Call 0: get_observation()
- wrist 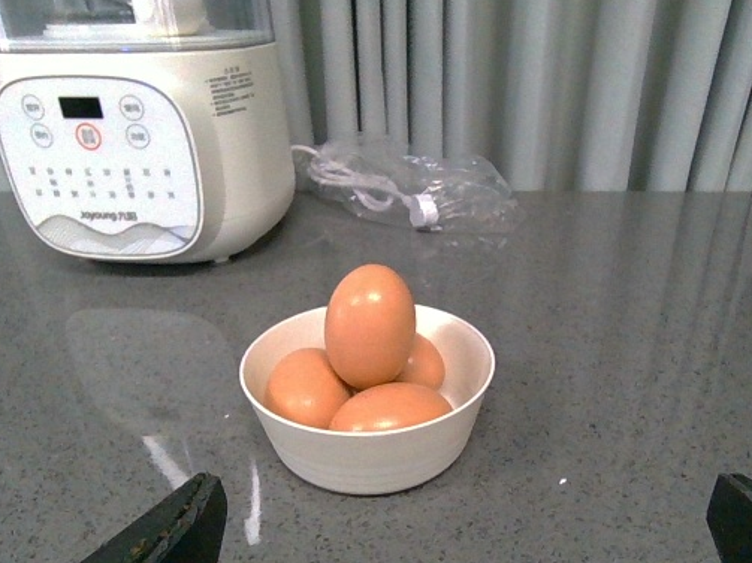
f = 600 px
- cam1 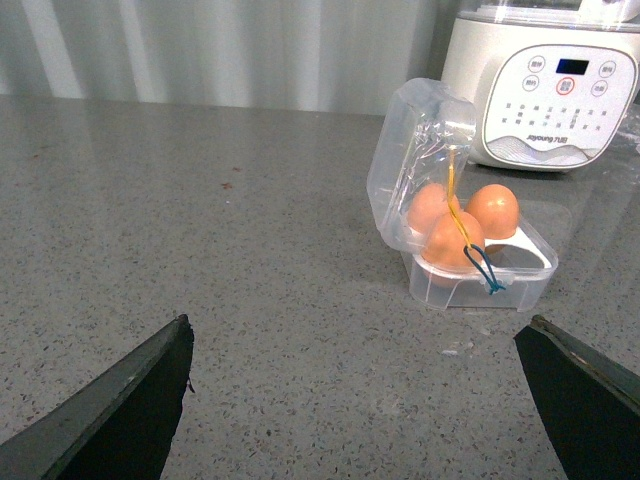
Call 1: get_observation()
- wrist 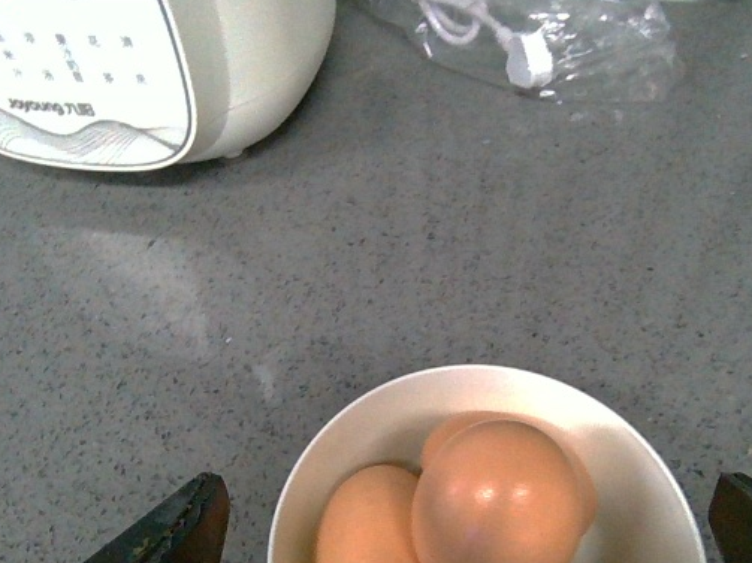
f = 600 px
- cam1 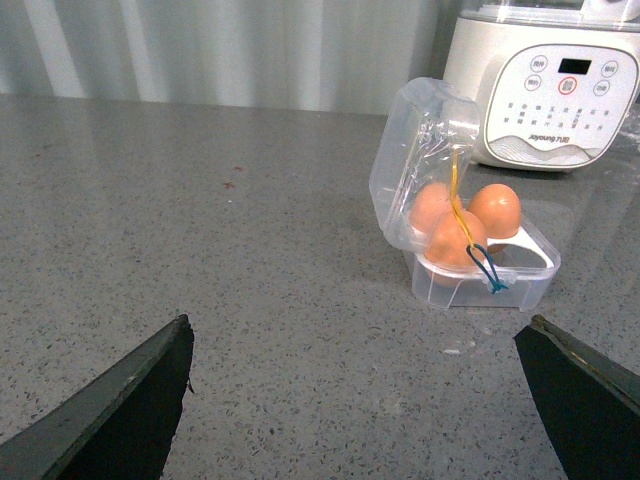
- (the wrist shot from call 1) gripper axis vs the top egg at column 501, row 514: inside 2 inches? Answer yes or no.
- Yes
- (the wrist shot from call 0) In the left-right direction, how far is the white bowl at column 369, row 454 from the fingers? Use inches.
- It comes to 0.9 inches left.
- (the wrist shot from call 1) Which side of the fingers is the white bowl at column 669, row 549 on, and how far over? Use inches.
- Should be 2.5 inches right.
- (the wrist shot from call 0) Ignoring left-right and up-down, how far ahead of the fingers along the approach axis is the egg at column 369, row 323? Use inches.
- It's 6.1 inches.
